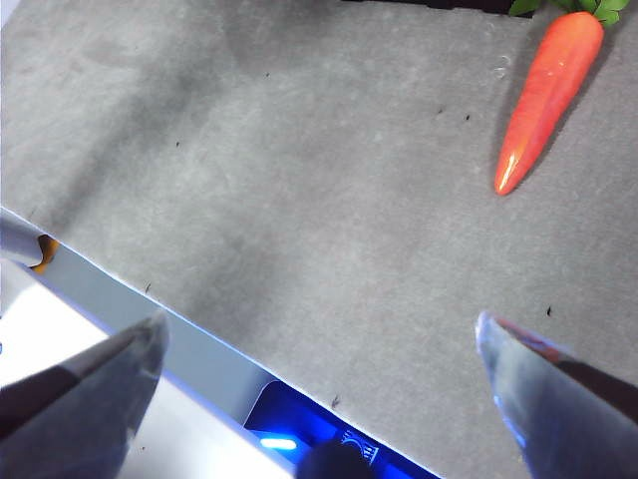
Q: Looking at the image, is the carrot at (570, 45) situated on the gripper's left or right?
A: right
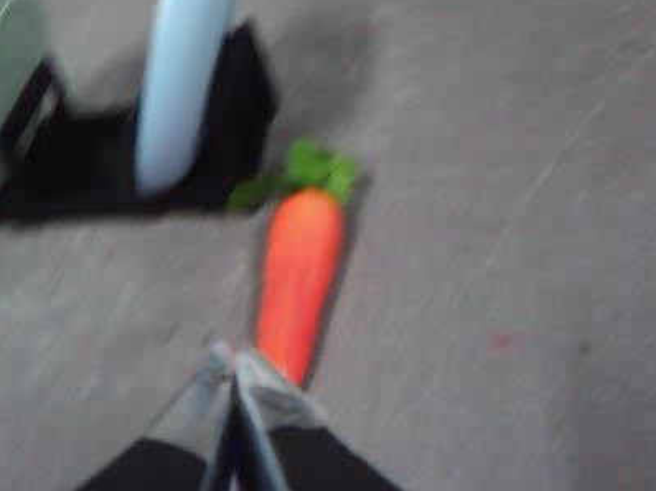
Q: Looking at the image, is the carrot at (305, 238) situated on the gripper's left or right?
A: right
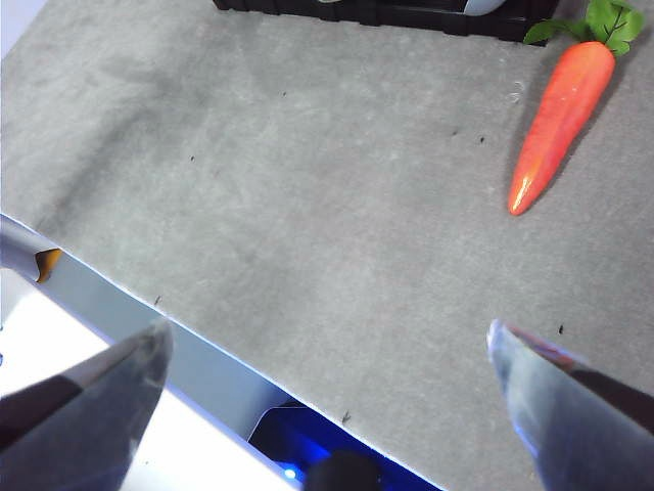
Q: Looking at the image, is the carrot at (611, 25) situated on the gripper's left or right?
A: right
